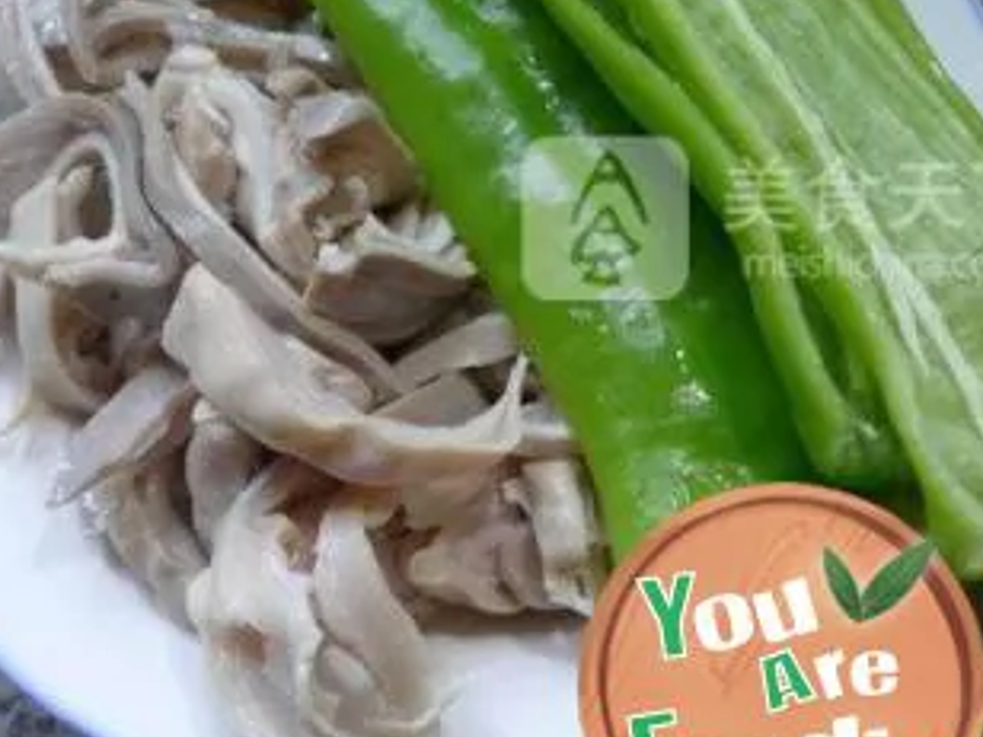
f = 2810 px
distance camera the green chili pepper at (461, 62)
Use centimetres. Format: JSON
=> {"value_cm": 46.5}
Along the viewing direction, how far away is the sliced pork tripe at (320, 409), in centimetres? Format: JSON
=> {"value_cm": 43.6}
the depth at the surface at (445, 604), in centimetres? Format: JSON
=> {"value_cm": 45.0}
I'm wondering how far the sliced pork tripe at (320, 409) is from the green chili pepper at (461, 62). Use centimetres. Format: JSON
=> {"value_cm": 6.5}
Looking at this photo, what's the depth of the surface at (477, 502), in centimetres? Format: JSON
=> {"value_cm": 44.8}
Checking: how far is the surface at (189, 132) from my camera right now, in centimetres? Format: JSON
=> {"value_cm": 46.4}
is the surface at (196, 400) further away than 100 cm from cam
Format: JSON
=> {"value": false}
